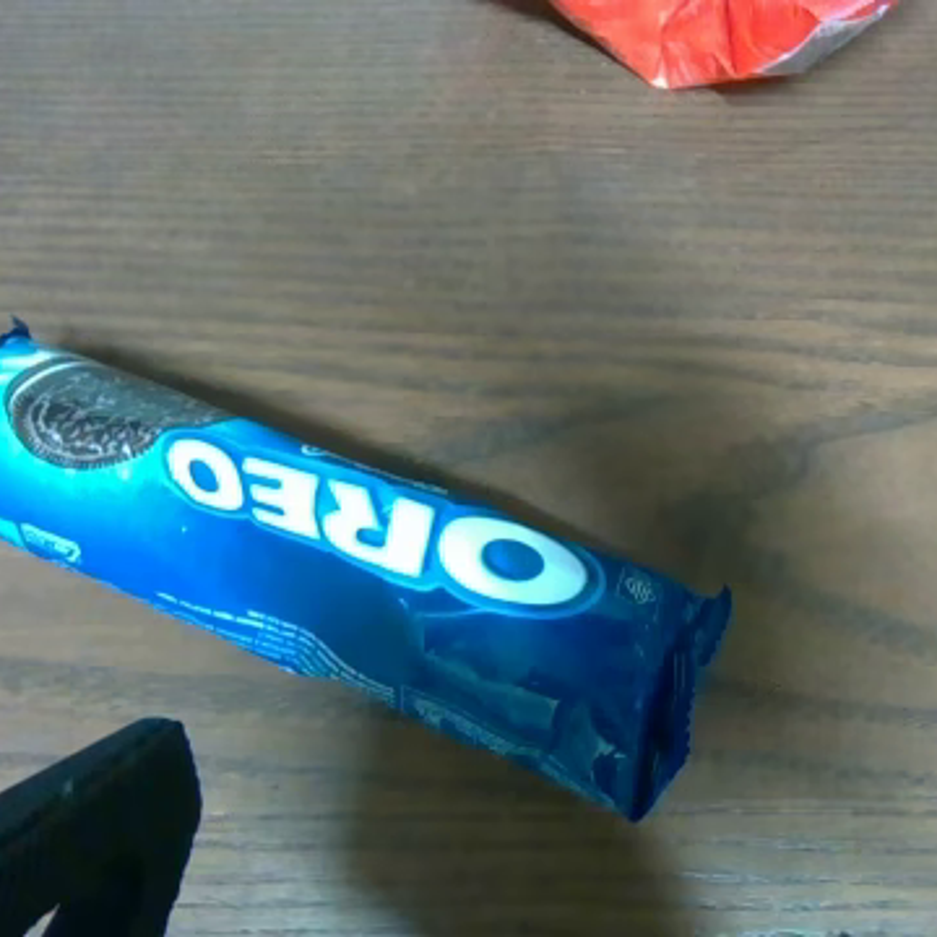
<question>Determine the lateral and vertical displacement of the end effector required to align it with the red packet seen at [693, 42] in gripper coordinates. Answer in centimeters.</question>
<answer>Shift 3.4 centimeters to the right and 7.6 centimeters up.</answer>
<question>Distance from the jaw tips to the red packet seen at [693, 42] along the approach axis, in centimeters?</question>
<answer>19.6 centimeters from the fingertips.</answer>
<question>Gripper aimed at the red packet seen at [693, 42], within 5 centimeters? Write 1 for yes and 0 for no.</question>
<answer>0</answer>
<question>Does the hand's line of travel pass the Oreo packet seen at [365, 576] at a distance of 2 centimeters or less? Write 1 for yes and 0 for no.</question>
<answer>0</answer>
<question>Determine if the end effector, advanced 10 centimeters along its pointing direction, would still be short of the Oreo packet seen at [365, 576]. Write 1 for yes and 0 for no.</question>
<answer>0</answer>
